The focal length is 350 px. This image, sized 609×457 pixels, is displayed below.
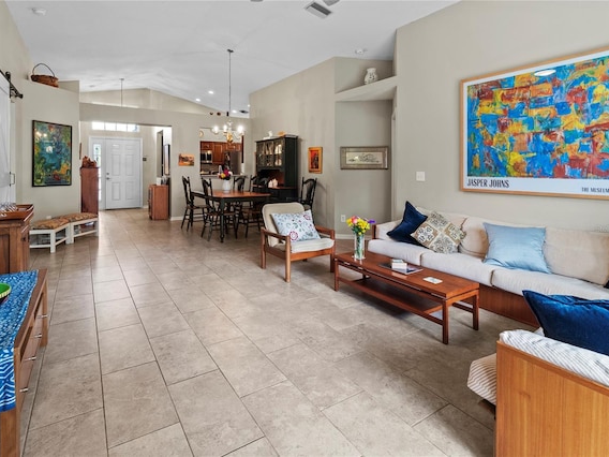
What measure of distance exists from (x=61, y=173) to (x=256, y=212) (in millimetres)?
3655

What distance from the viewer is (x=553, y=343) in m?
1.29

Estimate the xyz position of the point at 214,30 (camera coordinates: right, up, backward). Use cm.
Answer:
(-145, 319, -567)

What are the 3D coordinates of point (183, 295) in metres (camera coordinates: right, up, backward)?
(-1.23, -0.68, -3.55)

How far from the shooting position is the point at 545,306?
4.30 feet

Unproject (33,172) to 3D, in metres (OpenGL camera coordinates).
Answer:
(-4.53, 0.94, -5.75)

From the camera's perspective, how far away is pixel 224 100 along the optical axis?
10320 millimetres

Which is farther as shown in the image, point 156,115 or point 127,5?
point 156,115

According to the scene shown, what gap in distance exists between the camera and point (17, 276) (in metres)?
2.24

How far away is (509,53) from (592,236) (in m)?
2.06

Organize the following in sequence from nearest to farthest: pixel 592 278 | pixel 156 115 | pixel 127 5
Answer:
1. pixel 592 278
2. pixel 127 5
3. pixel 156 115

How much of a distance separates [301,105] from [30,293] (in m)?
6.38

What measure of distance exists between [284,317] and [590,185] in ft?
9.85

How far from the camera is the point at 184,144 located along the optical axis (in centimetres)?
887

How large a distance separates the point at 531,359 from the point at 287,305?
2276 mm

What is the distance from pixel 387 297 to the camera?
314 cm

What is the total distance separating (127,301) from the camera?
3365 mm

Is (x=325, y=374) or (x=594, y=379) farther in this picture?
(x=325, y=374)

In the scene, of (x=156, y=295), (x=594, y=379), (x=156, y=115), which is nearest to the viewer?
(x=594, y=379)

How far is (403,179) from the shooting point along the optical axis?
5.00 meters

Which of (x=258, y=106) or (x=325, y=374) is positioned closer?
(x=325, y=374)

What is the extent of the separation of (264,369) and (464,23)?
434 cm

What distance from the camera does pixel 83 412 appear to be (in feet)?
5.85
